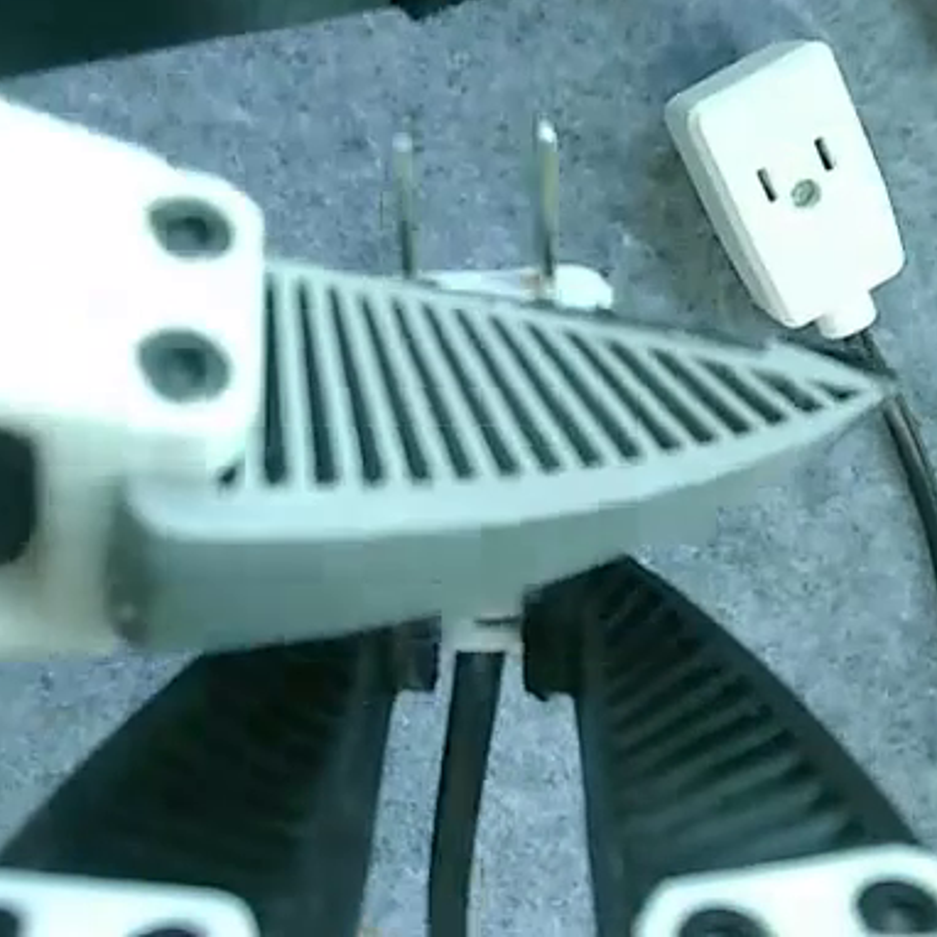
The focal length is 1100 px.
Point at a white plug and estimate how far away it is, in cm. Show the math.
Pixel: (768, 133)
Edge pixels: (738, 64), (859, 329)
Size in the image = sqrt((859 - 738)^2 + (329 - 64)^2) = 291 px
Real size: about 5.6 cm
Distance = focal length * real size / size in the image = 1100 * 5.6 / 291 = 21.2 cm
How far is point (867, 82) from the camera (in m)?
0.220
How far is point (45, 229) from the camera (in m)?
0.063
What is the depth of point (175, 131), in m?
0.210
